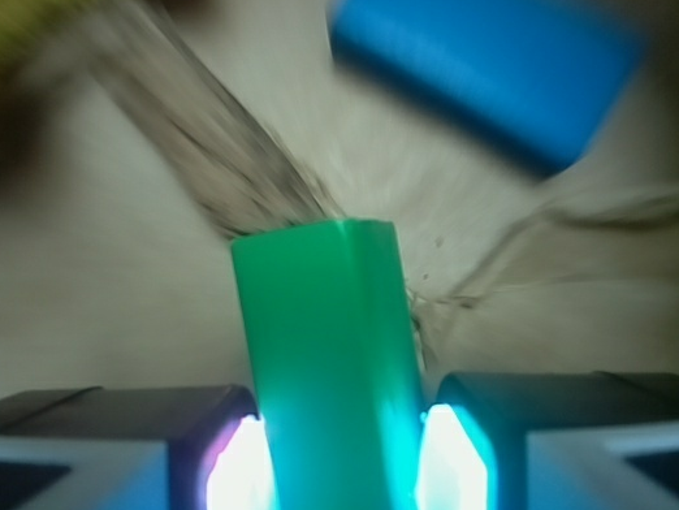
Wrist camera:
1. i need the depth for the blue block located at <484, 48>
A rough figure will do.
Its depth is about 9 centimeters.
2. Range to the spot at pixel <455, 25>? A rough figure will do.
The spot at pixel <455, 25> sits about 9 centimeters away.
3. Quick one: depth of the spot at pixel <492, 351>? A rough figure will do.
The camera is 10 centimeters from the spot at pixel <492, 351>.
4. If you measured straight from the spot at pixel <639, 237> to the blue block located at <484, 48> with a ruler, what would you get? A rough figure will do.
My estimate is 6 centimeters.
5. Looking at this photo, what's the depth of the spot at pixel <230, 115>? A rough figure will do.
Depth: 9 centimeters.
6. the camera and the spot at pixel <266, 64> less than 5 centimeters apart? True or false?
False
